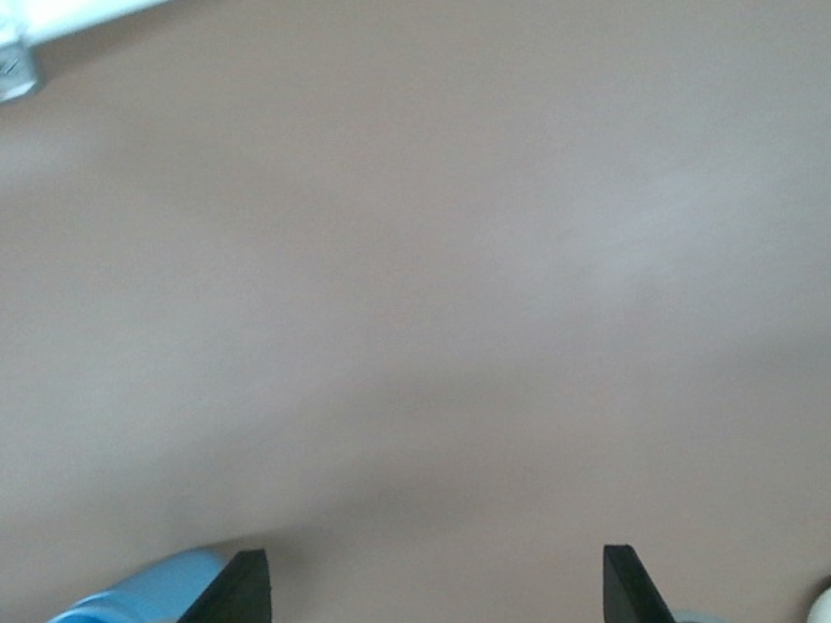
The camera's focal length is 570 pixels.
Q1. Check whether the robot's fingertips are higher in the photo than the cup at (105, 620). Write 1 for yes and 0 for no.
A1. 1

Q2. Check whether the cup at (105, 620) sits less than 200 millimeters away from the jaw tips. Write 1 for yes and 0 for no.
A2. 0

